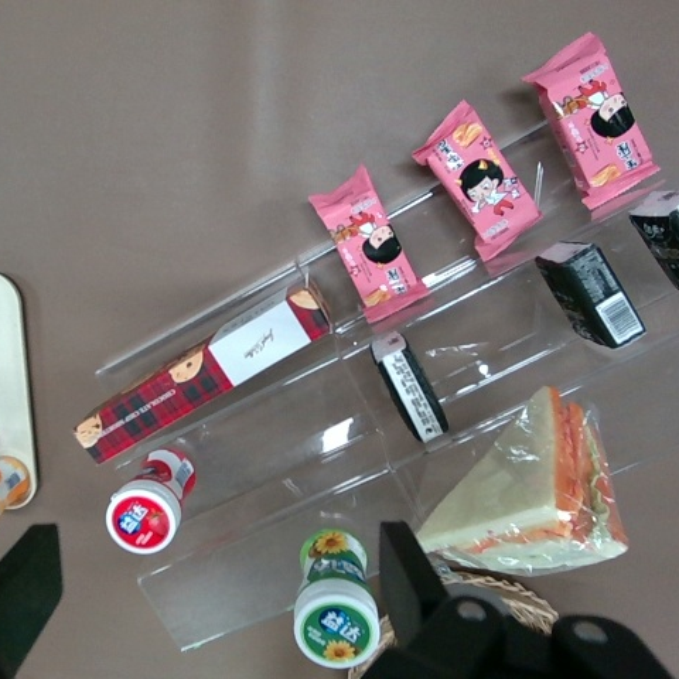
To get my fingers lined up with the sandwich at (531, 512), which way and how far do I move sideways? Answer: 16.2 centimeters right
Would the hand remain short of the sandwich at (531, 512) following a 10 centimeters forward move along its axis? Answer: yes
